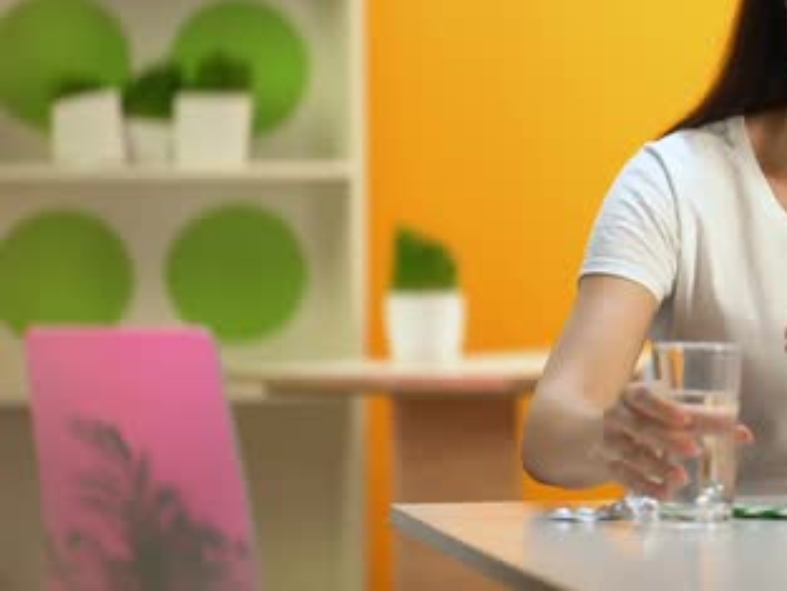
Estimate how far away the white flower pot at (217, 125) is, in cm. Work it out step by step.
Opposite edges: (171, 130), (252, 130)
Actual size ≈ 14.7 cm
Size in pixels = 252 − 171 = 81 px
Focal length ≈ 2520 px
Distance = focal length × actual size ÷ size in pixels = 2520 × 14.7 ÷ 81 = 457.3 cm
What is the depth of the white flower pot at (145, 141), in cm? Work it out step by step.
Opposite edges: (147, 118), (147, 165)
Actual size ≈ 8.8 cm
Size in pixels = 165 − 118 = 47 px
Distance = focal length × actual size ÷ size in pixels = 2520 × 8.8 ÷ 47 = 471.8 cm
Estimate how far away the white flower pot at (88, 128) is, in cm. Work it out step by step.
Opposite edges: (89, 91), (89, 169)
Actual size ≈ 14.3 cm
Size in pixels = 169 − 91 = 78 px
Distance = focal length × actual size ÷ size in pixels = 2520 × 14.3 ÷ 78 = 462.0 cm
